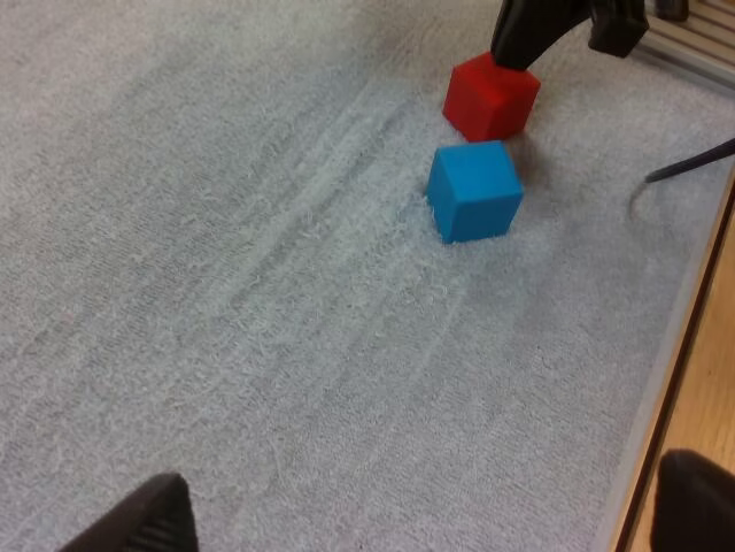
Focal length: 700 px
Input: Find the distance between the red cube at pixel [490, 97] and the wooden table strip at pixel [701, 378]. No need to be exact. Write numbers in words.
Output: nineteen centimetres
Input: What distance is the wooden table strip at pixel [701, 378] from the camera at? No need to be exact. Write numbers in words.
Output: thirty-seven centimetres
Input: closer to camera: the blue cube at pixel [473, 190] or the spot at pixel [679, 184]?
Output: the blue cube at pixel [473, 190]
Input: What's the depth to the red cube at pixel [490, 97]? No need to be exact. Write numbers in words.
Output: forty-one centimetres
